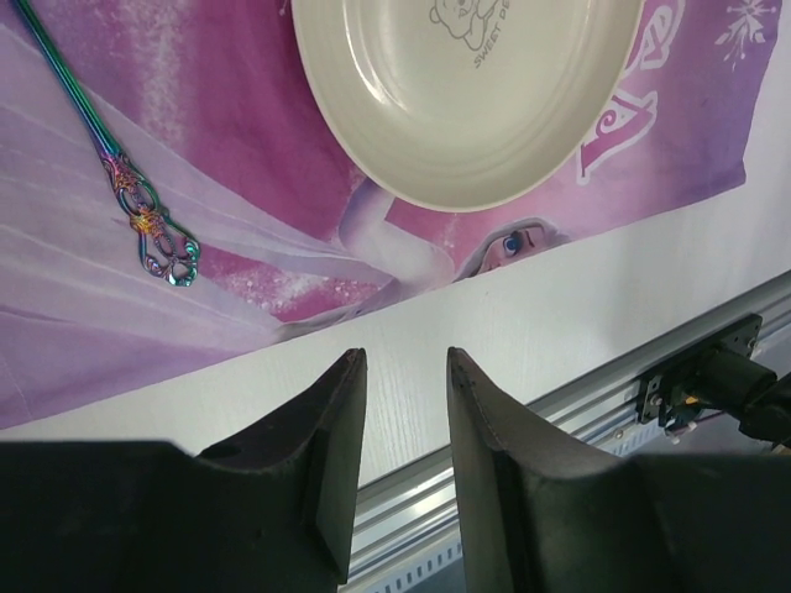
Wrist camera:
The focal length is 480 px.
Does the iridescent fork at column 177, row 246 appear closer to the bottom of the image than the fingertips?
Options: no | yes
no
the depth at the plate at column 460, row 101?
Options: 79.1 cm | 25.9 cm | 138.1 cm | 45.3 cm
25.9 cm
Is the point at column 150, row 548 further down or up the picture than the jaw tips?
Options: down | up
down
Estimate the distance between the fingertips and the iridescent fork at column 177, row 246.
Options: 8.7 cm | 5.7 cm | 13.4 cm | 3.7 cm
13.4 cm
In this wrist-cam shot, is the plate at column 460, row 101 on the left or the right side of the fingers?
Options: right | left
right
